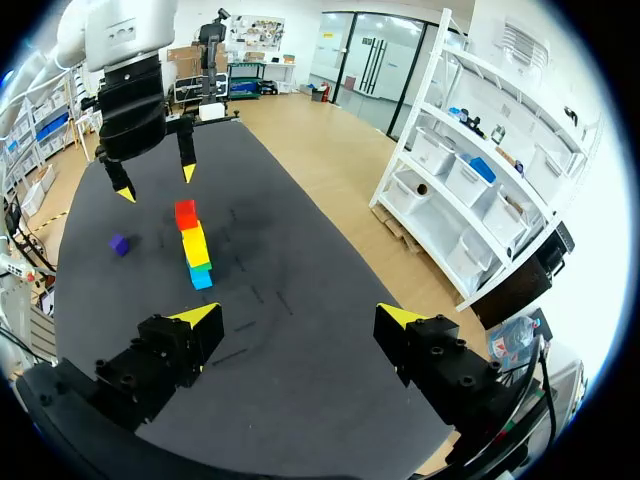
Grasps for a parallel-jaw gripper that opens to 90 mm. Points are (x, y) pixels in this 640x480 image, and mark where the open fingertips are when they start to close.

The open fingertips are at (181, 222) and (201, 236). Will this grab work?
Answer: No

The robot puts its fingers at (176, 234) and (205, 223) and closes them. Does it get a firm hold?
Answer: Yes

